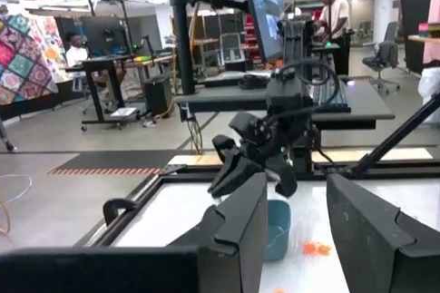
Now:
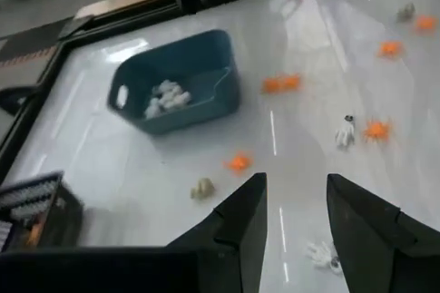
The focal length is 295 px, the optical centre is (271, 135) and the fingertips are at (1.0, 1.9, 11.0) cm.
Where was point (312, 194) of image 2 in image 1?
out of view
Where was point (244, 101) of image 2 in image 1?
[288, 253]
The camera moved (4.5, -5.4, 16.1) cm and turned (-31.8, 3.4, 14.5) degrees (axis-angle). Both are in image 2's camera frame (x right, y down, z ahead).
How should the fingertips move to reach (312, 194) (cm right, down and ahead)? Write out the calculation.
Same point in image 1: out of view, so can't triangulate
Depth ~ 27.4 cm
Right of the camera = (x - centre x) * depth / focal length = (312 - 271) * 27.4 / 295 = 3.8 cm
Down from the camera = (y - centre y) * depth / focal length = (194 - 135) * 27.4 / 295 = 5.5 cm
Offset = (right, down, depth) - fingertips = (3.8, 5.5, 27.4) - (1.0, 1.9, 11.0) = (2.8, 3.6, 16.4) cm
Would closing now pinch that exact spot? no
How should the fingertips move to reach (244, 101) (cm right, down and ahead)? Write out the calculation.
Same point in image 1: (288, 253)
Lens distortion: small
Corrected for the turn = (288, 253) rotated by (31.8, -3.4, -14.5) degrees = (277, 79)
Disparity in x = 277 - 244 = 33 px
Pixels from centre = 277 - 271 = 6 px
Depth = (focal length * move right - pixels from centre * move ahead) / disparity = (295 * 4.5 - 6 * 16.1) / 33 = (1327.5 - 96.6) / 33 = 1230.9 / 33 = 37.3 cm
Right of the camera = (x - centre x) * depth / focal length = (244 - 271) * 37.3 / 295 = -3.4 cm
Down from the camera = (y - centre y) * depth / focal length = (101 - 135) * 37.3 / 295 = -4.3 cm
Offset = (right, down, depth) - fingertips = (-3.4, -4.3, 37.3) - (1.0, 1.9, 11.0) = (-4.4, -6.2, 26.3) cm
Would closing now pinch that exact spot? no
